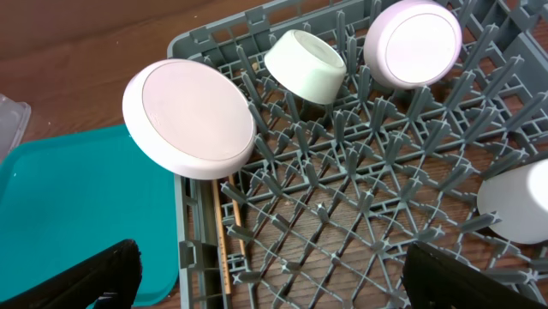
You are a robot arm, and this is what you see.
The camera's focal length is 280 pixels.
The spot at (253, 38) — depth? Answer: 19 in
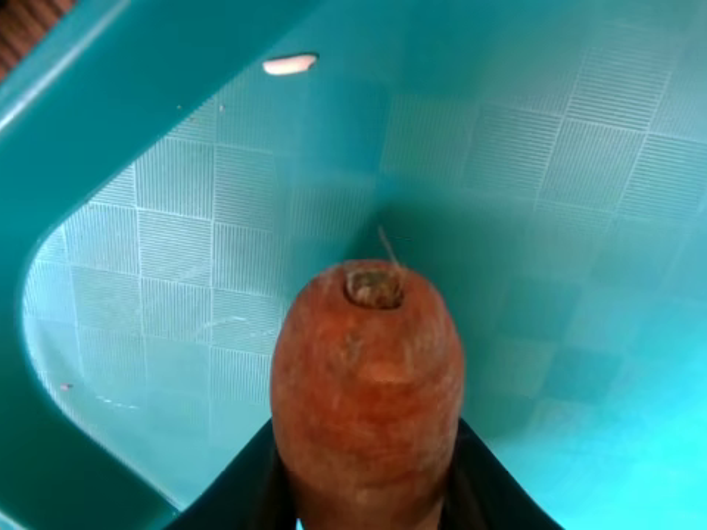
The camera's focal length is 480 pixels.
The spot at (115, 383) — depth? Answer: 4 in
